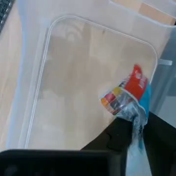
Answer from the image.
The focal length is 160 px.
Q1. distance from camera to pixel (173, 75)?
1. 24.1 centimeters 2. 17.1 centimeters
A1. 2. 17.1 centimeters

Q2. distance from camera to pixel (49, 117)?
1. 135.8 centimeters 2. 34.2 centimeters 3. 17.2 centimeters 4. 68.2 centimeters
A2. 3. 17.2 centimeters

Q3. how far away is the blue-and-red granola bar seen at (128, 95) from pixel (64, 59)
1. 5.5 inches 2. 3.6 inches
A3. 2. 3.6 inches

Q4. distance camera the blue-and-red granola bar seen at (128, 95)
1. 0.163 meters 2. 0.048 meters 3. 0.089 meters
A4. 3. 0.089 meters

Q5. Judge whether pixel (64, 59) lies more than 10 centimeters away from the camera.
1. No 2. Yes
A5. 2. Yes

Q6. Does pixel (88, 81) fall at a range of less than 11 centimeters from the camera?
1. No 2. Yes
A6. 1. No

